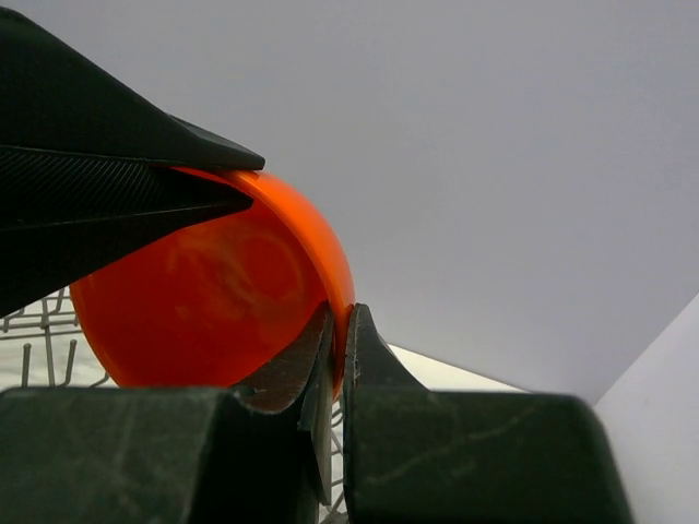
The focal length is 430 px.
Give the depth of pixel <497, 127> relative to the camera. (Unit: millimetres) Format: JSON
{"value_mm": 540}
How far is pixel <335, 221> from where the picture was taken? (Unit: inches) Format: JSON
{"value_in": 23.8}
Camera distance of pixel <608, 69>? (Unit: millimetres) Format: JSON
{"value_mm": 505}
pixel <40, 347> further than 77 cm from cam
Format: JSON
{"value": false}
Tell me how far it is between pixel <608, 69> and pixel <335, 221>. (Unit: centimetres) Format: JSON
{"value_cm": 38.4}
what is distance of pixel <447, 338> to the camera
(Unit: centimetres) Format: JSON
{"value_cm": 69.3}
